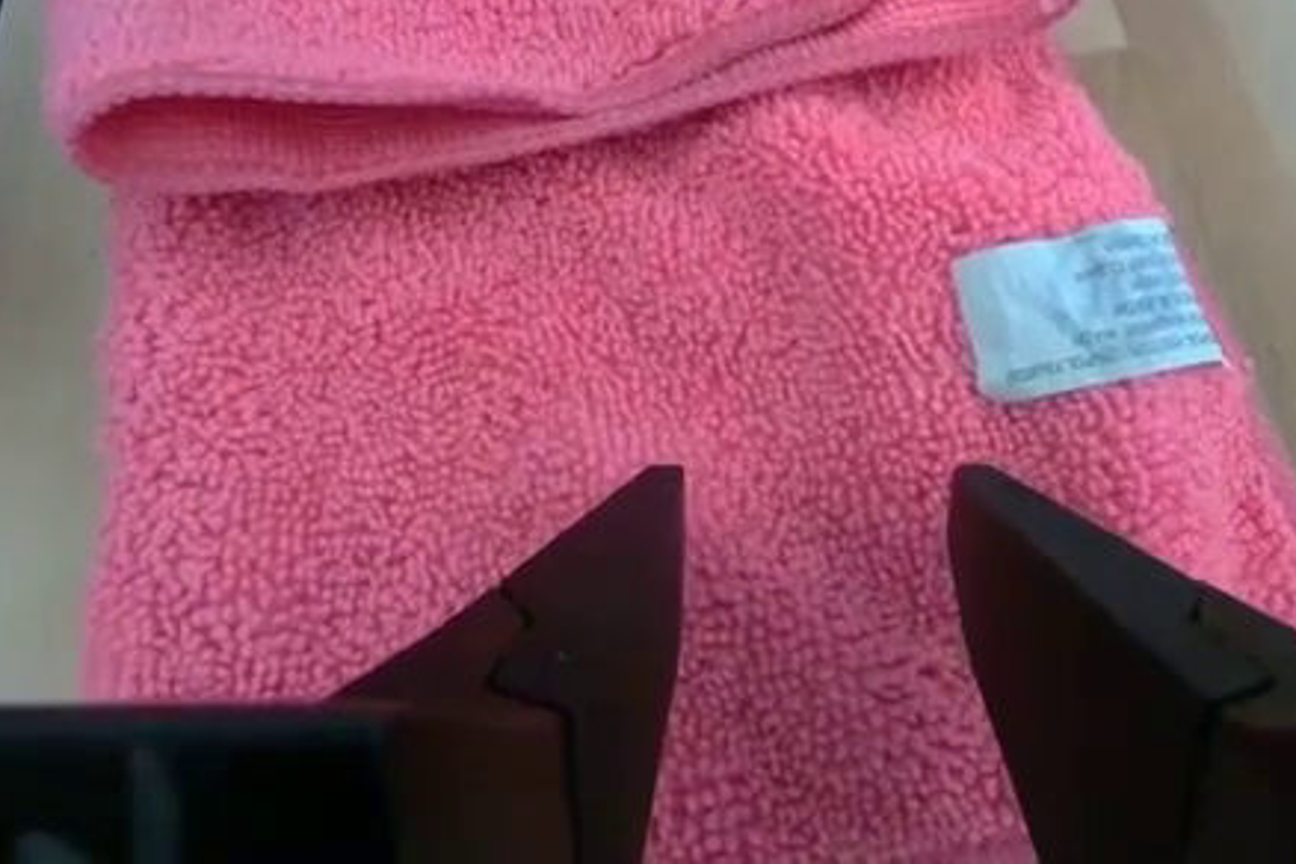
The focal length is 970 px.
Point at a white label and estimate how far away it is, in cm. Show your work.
Pixel: (1084, 309)
Edges: (965, 333), (1191, 287)
Size in pixels = √((1191 − 965)² + (333 − 287)²) = 231 px
Real size ≈ 2.8 cm
Depth = focal length × real size / size in pixels = 970 × 2.8 / 231 = 11.8 cm
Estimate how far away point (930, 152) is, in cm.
12.5
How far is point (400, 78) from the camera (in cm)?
12.7
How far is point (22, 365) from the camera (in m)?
0.14
